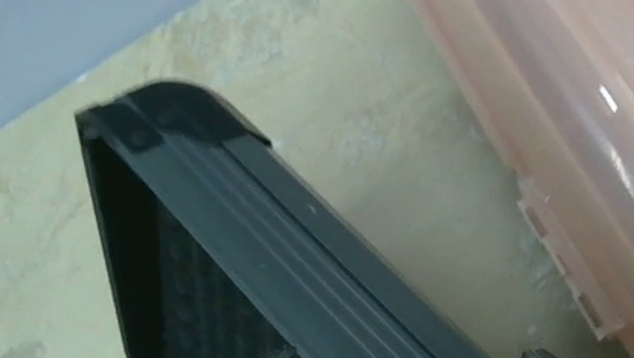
depth to the point at column 528, row 79: 196 mm
deeper of the point at column 28, row 323 and the point at column 108, row 133: The point at column 28, row 323
the point at column 329, row 12 depth (from camera): 475 mm
sensor-to-point at column 61, row 169 distance: 530 mm
the point at column 290, row 17 distance from lens: 487 mm
estimated 3D distance, the point at column 329, row 12 to the point at column 290, row 17: 31 mm
depth at the point at column 63, row 191: 524 mm
